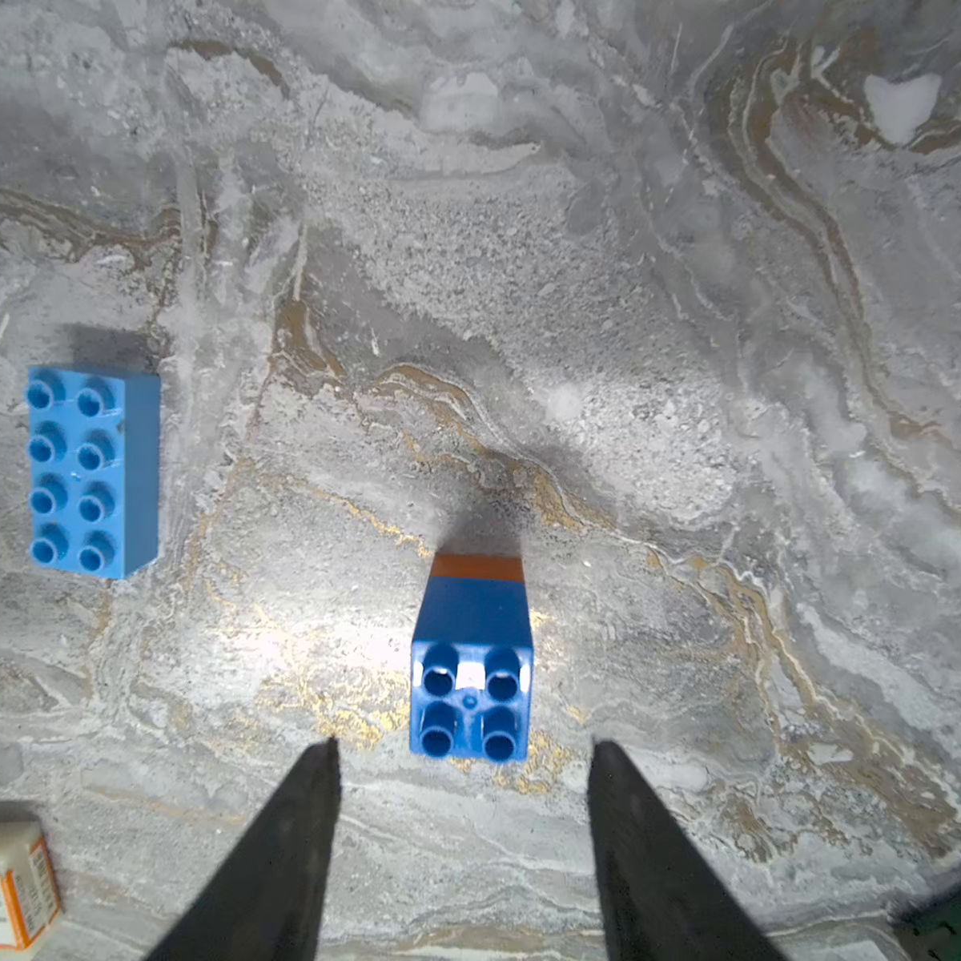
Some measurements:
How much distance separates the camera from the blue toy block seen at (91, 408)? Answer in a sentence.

Seen from the camera, the blue toy block seen at (91, 408) lies at a depth of 17.0 cm.

